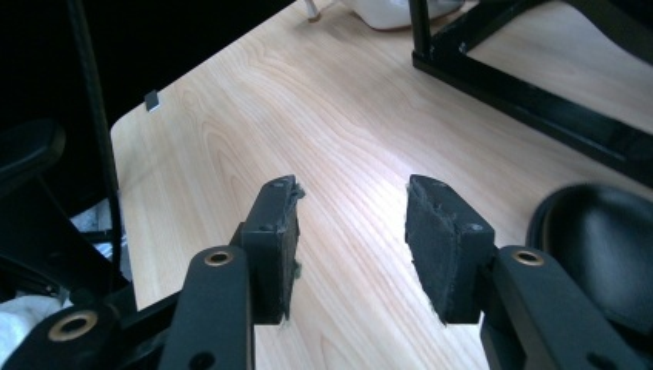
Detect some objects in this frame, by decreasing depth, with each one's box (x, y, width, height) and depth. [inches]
- black metal frame: [410, 0, 243, 187]; 8.4 in
- black metal frame: [3, 176, 300, 194]; 3.0 in

